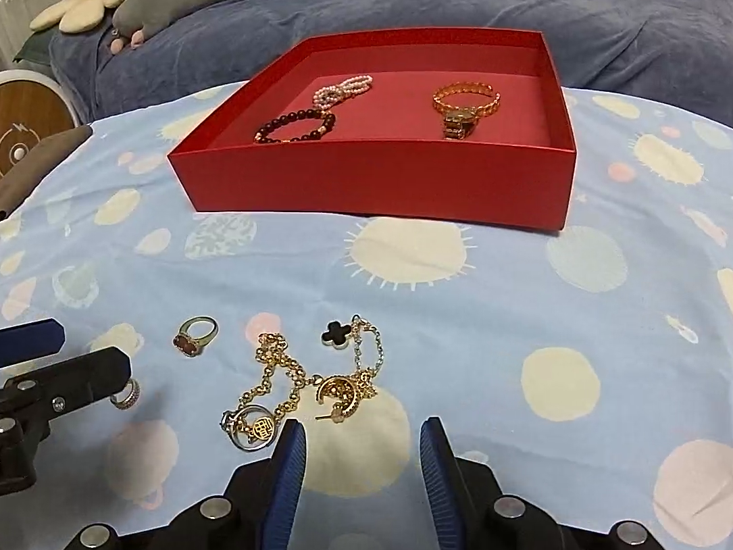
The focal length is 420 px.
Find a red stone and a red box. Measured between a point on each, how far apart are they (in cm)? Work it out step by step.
Red stone: at (195, 335), depth ≈ 20.0 cm
Red box: at (361, 183), depth ≈ 21.3 cm
Offset in the image plane ≈ 11.6 cm
Depth offset = 21.3 - 20.0 = 1.3 cm
Distance = √(offset in the image plane² + depth offset²) = √(11.6² + 1.3²) = 11.7 cm
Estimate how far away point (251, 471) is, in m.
0.09
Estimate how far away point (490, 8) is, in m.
0.58
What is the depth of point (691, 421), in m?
0.13
